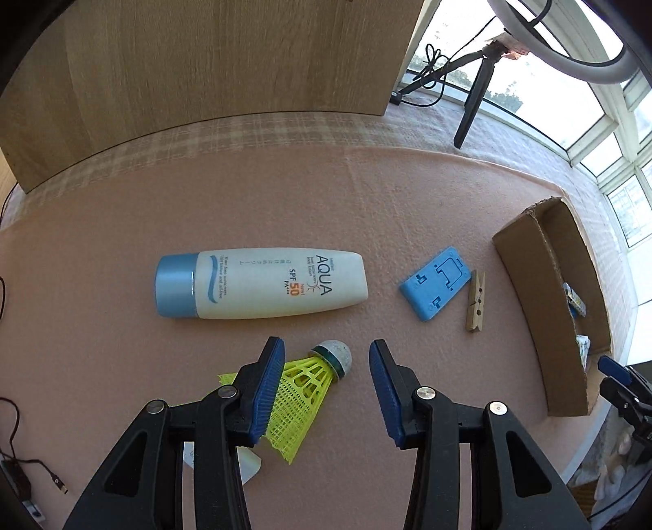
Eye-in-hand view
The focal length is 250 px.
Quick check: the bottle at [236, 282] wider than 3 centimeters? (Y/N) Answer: Y
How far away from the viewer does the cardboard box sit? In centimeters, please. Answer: 17.7
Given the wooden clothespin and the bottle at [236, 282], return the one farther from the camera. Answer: wooden clothespin
